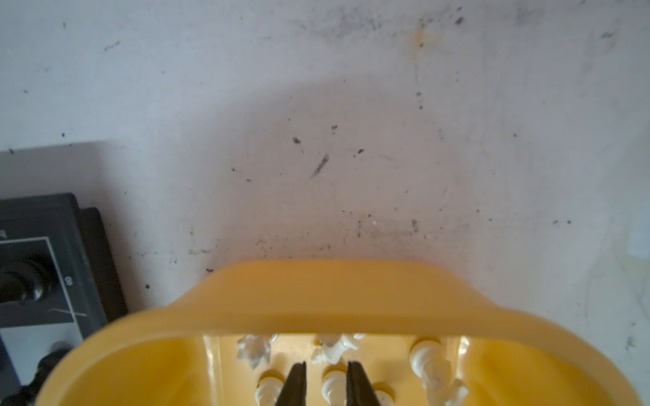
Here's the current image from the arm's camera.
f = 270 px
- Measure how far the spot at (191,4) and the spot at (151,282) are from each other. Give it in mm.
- roughly 114 mm
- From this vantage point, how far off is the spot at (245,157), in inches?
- 4.6 in from the camera.
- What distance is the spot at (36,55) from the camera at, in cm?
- It's 11.4 cm away.
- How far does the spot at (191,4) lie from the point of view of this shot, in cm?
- The spot at (191,4) sits about 11.0 cm away.
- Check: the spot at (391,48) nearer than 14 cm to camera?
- Yep
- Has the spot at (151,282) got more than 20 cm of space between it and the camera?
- Nope
